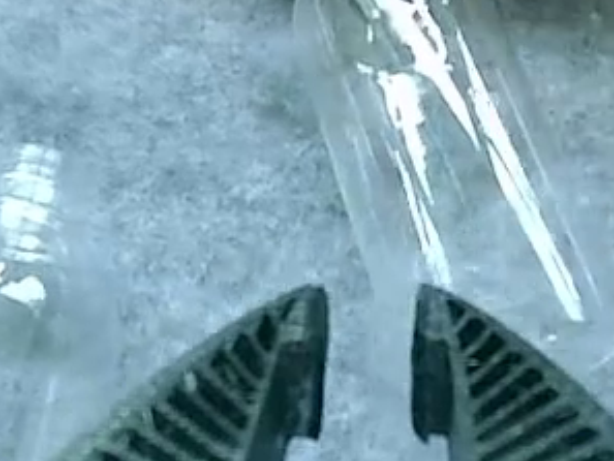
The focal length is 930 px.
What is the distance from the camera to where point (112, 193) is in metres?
0.19

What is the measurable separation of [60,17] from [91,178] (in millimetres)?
41

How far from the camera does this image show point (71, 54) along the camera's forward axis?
8.08 inches

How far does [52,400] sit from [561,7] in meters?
0.14

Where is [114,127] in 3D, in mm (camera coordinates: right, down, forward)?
(-40, -22, 199)

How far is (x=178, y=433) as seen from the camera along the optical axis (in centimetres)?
10.1

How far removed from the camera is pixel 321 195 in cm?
19.7

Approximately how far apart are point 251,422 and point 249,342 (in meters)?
0.01

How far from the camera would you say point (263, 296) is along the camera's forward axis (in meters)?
0.19

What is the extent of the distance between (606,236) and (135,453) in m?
0.13

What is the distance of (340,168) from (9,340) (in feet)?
0.23

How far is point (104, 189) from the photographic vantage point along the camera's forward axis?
193mm

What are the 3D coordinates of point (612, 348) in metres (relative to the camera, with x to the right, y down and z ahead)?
(0.062, 0.024, 0.187)

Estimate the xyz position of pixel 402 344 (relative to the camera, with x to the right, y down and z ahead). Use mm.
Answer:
(19, 22, 184)

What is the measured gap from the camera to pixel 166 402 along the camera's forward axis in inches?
4.12

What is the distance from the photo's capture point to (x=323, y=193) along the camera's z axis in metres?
0.20

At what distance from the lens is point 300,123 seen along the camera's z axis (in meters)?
0.20
